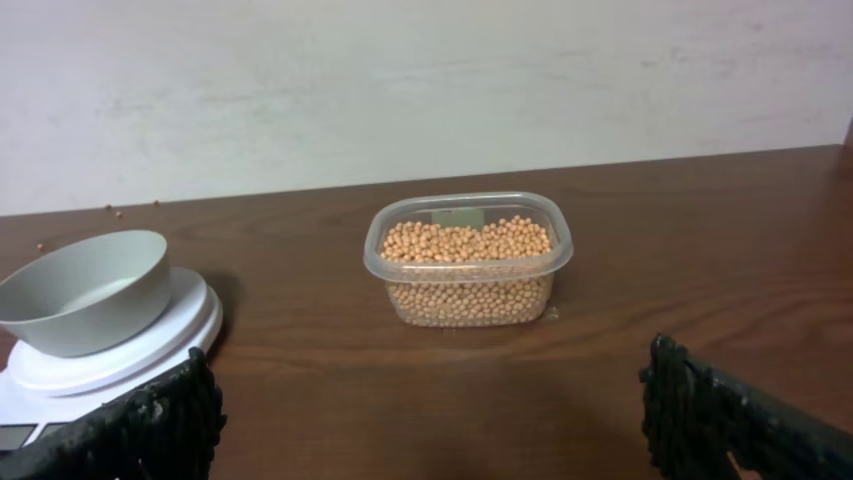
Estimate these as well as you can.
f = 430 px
Fingertips to the scale at pixel (x=55, y=387), what's the distance? 325 millimetres
How far the fingers are from the bowl at pixel (x=77, y=319)? 298 millimetres
